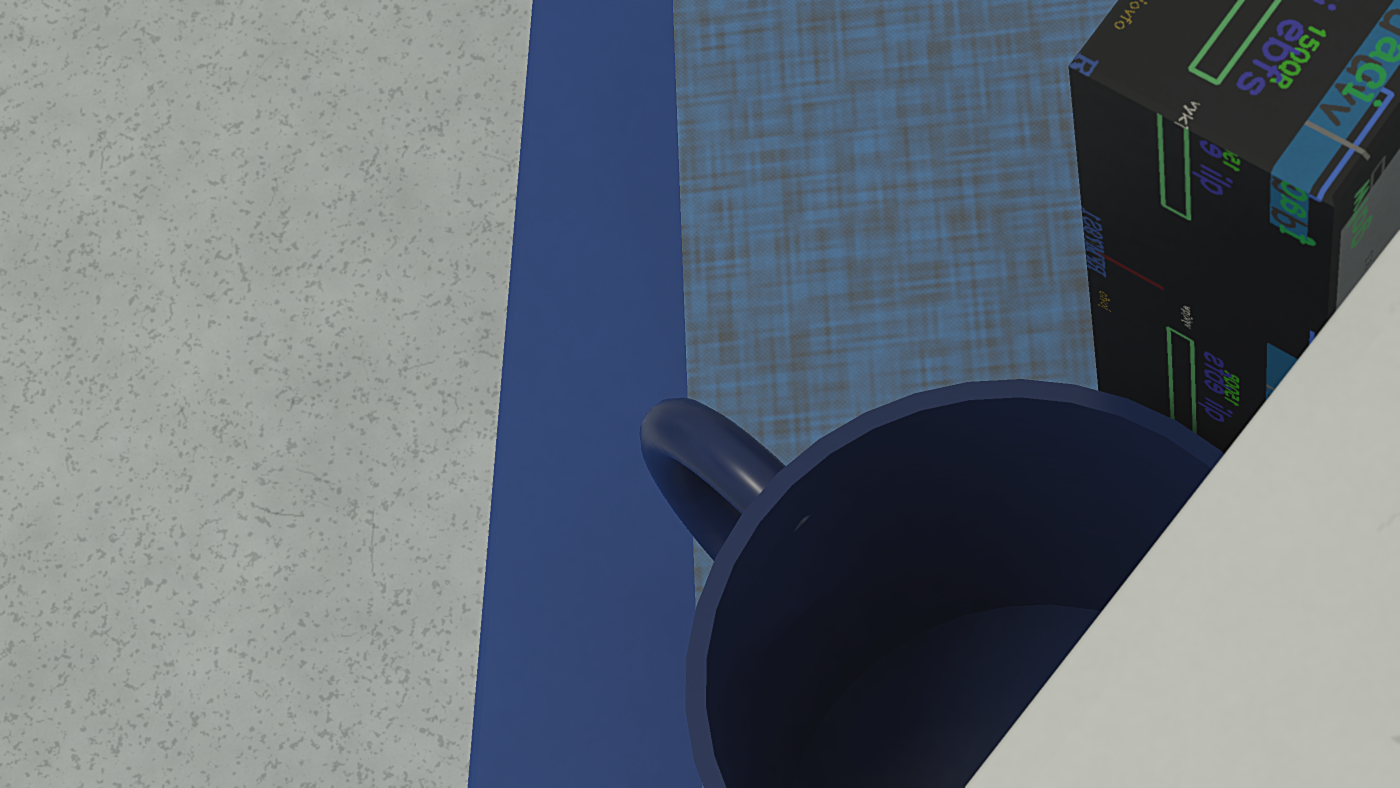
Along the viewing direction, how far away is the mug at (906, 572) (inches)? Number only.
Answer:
20.0
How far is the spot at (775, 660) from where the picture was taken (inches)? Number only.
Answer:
19.3
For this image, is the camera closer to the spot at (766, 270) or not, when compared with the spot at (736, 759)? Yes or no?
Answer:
No
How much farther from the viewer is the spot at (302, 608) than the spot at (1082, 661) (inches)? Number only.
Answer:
44.0
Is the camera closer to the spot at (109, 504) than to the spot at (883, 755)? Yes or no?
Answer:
No
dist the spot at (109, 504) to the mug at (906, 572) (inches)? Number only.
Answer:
37.1
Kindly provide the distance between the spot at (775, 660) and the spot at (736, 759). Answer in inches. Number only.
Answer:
0.9
